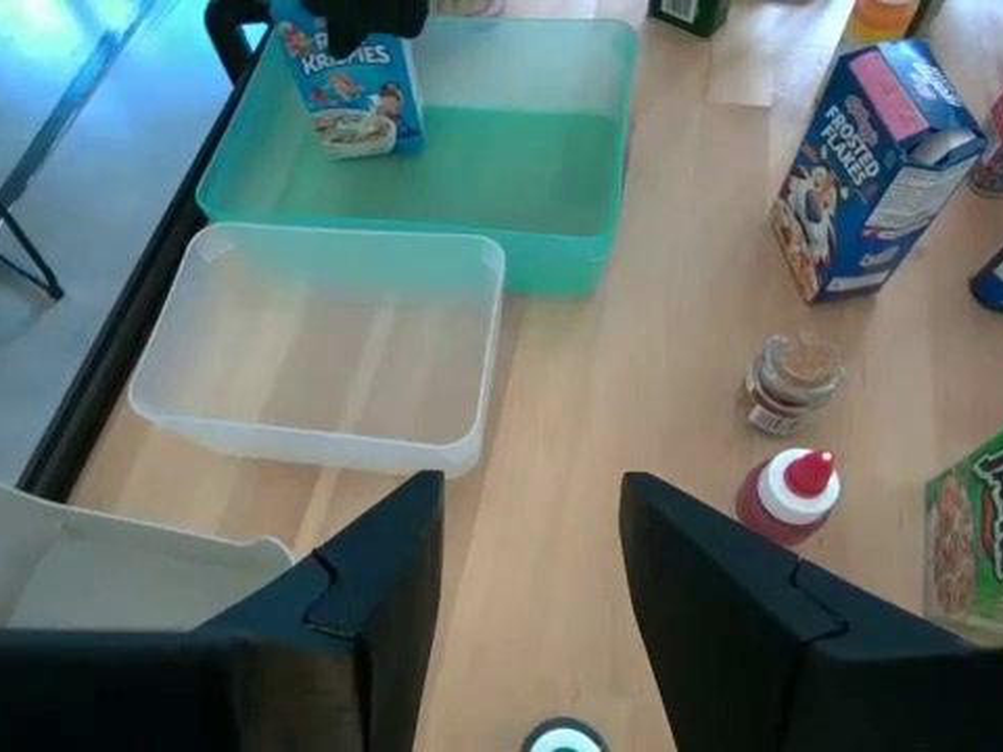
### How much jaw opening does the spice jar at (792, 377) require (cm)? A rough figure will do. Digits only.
4

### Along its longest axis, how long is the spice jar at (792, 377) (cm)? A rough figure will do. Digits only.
6

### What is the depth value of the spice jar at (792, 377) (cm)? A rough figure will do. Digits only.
33

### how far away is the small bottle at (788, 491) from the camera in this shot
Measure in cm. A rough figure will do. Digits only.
26

